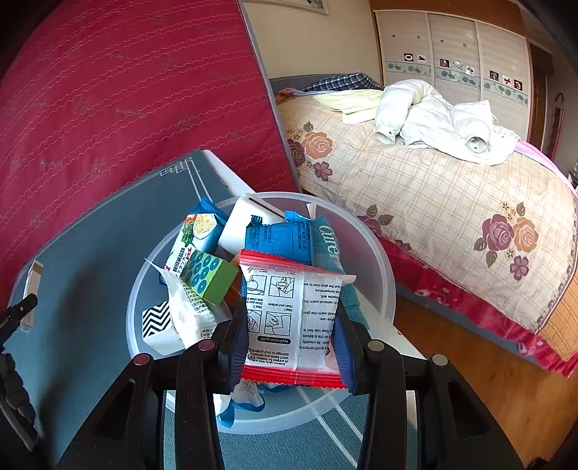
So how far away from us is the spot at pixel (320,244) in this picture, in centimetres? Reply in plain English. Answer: From the lens, the spot at pixel (320,244) is about 15.0 cm away.
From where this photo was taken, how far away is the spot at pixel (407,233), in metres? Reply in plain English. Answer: The distance between the lens and the spot at pixel (407,233) is 0.713 m.
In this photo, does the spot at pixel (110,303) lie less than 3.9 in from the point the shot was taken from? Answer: no
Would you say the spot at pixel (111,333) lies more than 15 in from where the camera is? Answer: no
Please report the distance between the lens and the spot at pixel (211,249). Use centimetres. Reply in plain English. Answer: Measured from the camera, the spot at pixel (211,249) is 19.7 cm away.
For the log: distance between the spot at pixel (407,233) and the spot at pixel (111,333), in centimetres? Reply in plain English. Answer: The estimated distance from the spot at pixel (111,333) to the spot at pixel (407,233) is 83.2 cm.
